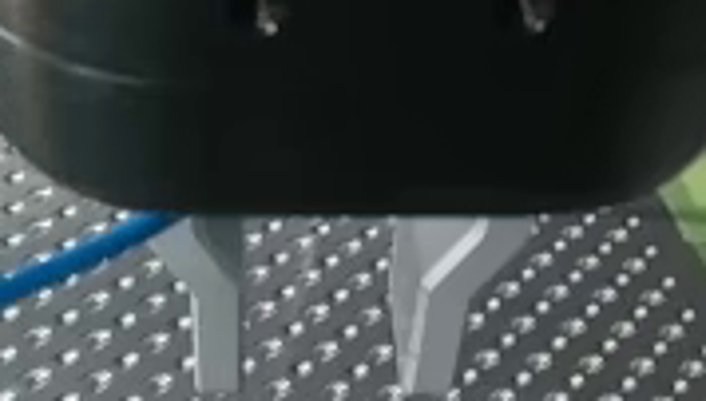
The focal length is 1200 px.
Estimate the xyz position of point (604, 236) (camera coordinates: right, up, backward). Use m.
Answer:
(0.105, -0.015, -0.517)

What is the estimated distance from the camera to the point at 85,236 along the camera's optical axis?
0.441m

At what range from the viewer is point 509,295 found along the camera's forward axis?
0.469 m

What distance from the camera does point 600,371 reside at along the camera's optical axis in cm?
44.2

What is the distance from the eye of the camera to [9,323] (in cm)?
39.2

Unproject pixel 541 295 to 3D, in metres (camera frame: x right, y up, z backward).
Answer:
(0.072, -0.037, -0.472)

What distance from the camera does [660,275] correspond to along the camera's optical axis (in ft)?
1.648

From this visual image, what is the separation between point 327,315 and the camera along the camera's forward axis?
0.434 m

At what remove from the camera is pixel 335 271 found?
45.5 centimetres

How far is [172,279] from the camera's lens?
42.9 centimetres

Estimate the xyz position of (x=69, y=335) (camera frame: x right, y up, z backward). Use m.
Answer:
(-0.094, -0.045, -0.393)

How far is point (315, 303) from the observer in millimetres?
437
